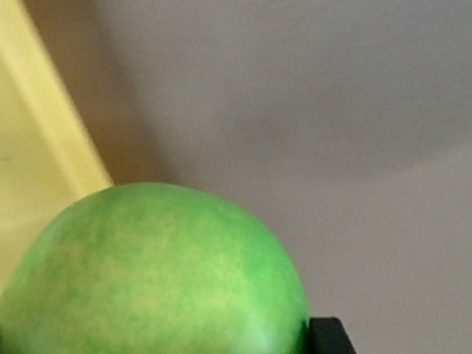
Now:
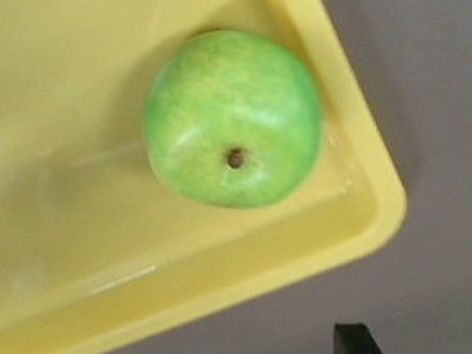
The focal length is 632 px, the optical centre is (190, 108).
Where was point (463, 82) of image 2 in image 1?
hidden
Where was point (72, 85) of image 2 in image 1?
out of view
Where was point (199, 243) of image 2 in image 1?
out of view
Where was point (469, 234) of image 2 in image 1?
out of view
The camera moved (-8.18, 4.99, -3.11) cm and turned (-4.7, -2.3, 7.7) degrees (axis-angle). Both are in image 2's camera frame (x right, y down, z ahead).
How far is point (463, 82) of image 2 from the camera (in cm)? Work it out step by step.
In image 1: hidden, so can't triangulate
Estimated depth ≈ 33.4 cm
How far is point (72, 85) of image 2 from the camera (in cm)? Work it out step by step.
In image 1: out of view, so can't triangulate
Estimated depth ≈ 32.8 cm
